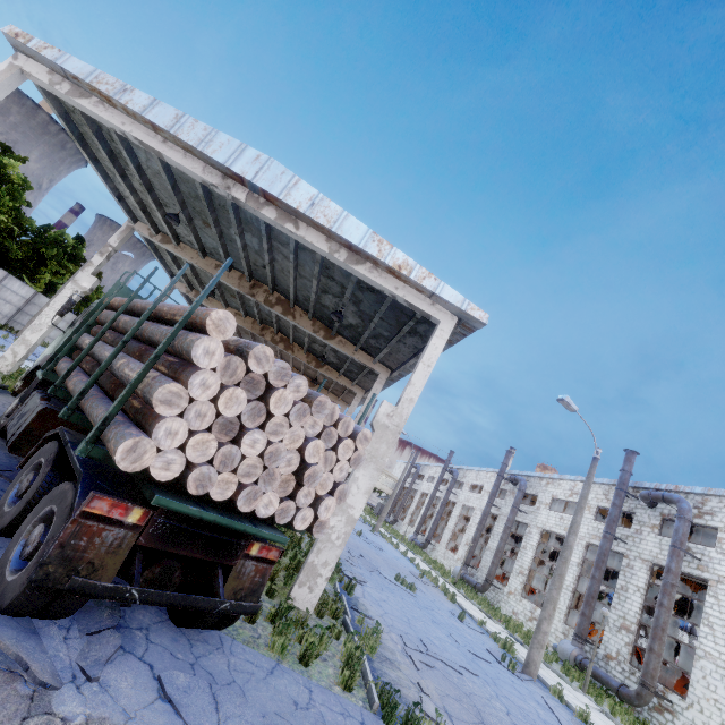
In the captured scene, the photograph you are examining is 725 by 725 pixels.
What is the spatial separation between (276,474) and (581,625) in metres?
24.2

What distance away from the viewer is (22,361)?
46.4 feet

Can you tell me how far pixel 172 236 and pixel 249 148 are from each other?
7786mm

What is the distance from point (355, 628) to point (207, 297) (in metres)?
19.1

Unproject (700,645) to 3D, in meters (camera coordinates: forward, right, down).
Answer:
(16.02, 14.94, 12.49)

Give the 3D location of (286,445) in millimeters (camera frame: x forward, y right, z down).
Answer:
(4641, -979, 1066)

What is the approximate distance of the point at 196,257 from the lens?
639 inches

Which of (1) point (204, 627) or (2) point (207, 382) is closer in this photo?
(2) point (207, 382)

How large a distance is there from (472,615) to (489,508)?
1733 cm

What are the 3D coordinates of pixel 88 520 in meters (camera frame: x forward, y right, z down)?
(3.58, -2.70, 1.56)

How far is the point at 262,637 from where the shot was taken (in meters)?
5.81

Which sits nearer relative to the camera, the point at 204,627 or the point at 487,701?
the point at 204,627

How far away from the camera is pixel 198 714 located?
12.1ft

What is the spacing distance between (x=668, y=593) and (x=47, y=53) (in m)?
30.2

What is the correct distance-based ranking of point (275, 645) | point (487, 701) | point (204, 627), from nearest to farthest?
point (204, 627) < point (275, 645) < point (487, 701)

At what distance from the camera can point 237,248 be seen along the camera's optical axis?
47.6 ft

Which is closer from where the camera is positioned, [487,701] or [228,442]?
[228,442]

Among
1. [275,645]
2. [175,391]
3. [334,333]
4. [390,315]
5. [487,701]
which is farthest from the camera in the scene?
[334,333]

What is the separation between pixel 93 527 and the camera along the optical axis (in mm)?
3627

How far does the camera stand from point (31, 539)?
3.84 metres

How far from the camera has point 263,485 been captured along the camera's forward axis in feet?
14.7

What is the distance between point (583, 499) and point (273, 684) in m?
14.3

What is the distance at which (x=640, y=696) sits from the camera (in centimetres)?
1595
